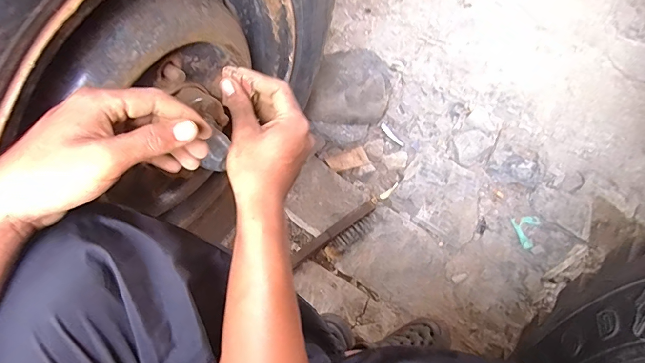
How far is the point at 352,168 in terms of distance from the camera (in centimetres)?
90.1

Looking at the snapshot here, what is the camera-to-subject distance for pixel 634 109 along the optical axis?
1.02 m

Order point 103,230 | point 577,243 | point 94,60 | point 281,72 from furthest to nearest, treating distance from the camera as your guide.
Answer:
1. point 577,243
2. point 281,72
3. point 94,60
4. point 103,230

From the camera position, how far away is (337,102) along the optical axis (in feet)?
2.84

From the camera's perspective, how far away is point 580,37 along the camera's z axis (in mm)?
1153

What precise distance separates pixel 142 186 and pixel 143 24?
0.21 m

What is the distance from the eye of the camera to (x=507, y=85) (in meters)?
1.03

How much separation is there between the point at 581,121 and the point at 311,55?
0.76 m

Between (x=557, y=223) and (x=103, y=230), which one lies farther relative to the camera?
(x=557, y=223)

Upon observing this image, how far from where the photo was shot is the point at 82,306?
0.28 metres

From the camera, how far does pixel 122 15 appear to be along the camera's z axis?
35.3cm

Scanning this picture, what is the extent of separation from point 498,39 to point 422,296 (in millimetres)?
810

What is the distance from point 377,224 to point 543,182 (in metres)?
0.41

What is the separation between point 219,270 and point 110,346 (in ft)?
0.39

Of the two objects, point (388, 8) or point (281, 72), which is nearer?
point (281, 72)

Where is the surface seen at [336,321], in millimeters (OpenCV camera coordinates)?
(25, 239, 659)

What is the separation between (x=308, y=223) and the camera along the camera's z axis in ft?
2.64

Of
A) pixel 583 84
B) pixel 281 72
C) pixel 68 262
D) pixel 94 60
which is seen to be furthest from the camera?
pixel 583 84

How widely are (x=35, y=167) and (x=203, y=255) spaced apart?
0.18 meters

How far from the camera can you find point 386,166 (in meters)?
0.94

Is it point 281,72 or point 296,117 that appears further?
point 281,72

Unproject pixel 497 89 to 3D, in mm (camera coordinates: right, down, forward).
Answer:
(468, -246, 1031)

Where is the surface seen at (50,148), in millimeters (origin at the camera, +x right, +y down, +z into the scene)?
(-172, -21, 244)
